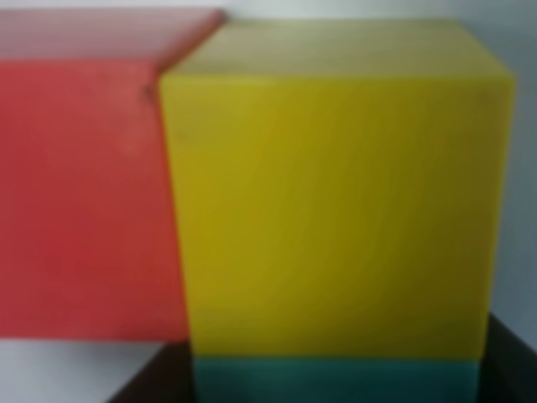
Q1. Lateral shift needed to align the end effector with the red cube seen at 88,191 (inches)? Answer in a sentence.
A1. Centering the tool tip on the red cube seen at 88,191 calls for a sideways translation of 1.3 inches left.

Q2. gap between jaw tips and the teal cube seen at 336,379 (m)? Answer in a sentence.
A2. Measured at the fingertips, my distance to the teal cube seen at 336,379 is 0.029 metres.

